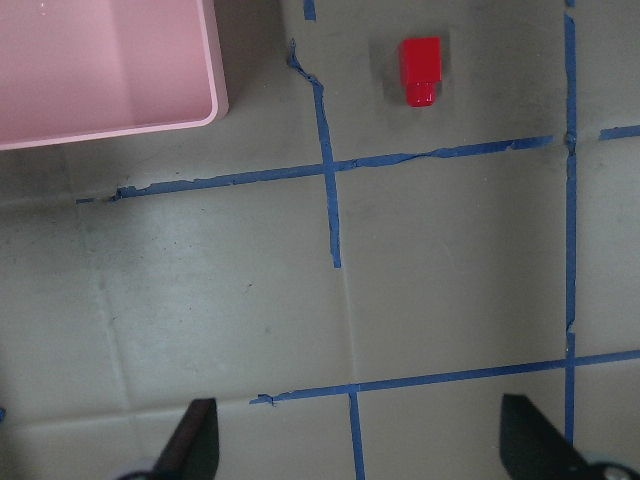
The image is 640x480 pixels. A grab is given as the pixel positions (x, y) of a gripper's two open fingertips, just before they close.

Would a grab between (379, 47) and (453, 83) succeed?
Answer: Yes

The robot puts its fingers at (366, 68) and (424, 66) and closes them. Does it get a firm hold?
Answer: No

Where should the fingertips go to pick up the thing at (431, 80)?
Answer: [[388, 77], [446, 72]]

